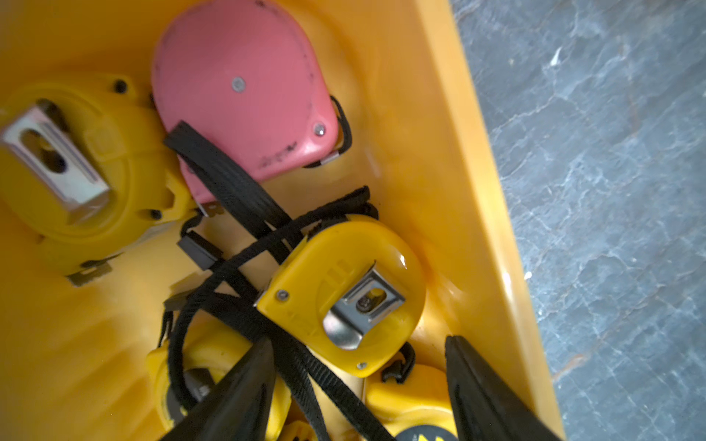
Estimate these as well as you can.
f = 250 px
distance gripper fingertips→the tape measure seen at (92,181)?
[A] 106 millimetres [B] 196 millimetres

A

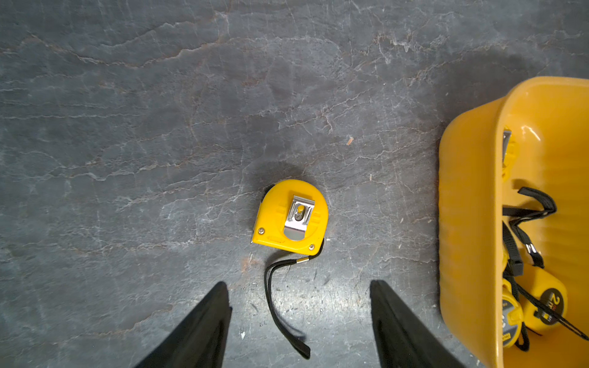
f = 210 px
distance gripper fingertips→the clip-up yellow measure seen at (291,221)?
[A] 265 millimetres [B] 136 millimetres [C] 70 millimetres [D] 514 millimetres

C

